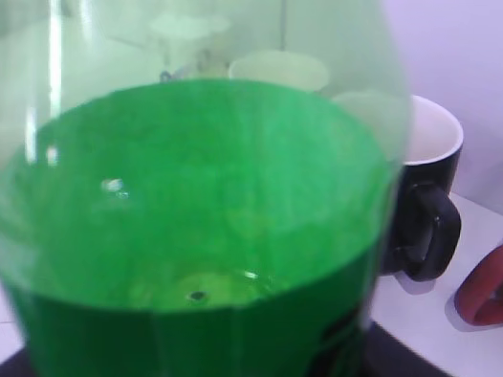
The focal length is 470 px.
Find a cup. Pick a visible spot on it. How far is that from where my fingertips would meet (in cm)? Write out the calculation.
Where the fingertips would meet: pixel (211, 310), depth ≈ 12.1 cm
Cup: pixel (426, 227), depth ≈ 26.6 cm
Ahead = object depth - fingertip depth = 26.6 - 12.1 = 14.5 cm
Right of the fingertips ≈ 11.9 cm
Down from the fingertips ≈ -1.7 cm
Total distance = √(ahead² + right² + down²) = √(14.5² + 11.9² + (-1.7)²) = 18.8 cm
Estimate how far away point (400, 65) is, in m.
0.36
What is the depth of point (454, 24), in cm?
31.6
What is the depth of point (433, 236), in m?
0.26
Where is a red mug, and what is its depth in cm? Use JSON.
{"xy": [487, 300], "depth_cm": 26.0}
